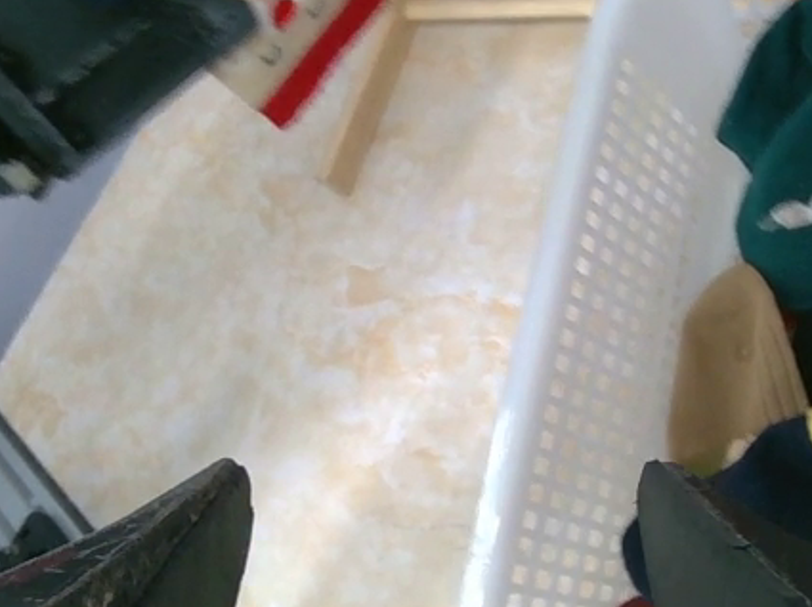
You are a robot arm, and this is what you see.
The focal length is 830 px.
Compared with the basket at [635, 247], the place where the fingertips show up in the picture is lower.
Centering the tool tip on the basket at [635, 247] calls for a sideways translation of 76 millimetres right.
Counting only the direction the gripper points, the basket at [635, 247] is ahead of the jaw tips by 191 millimetres.
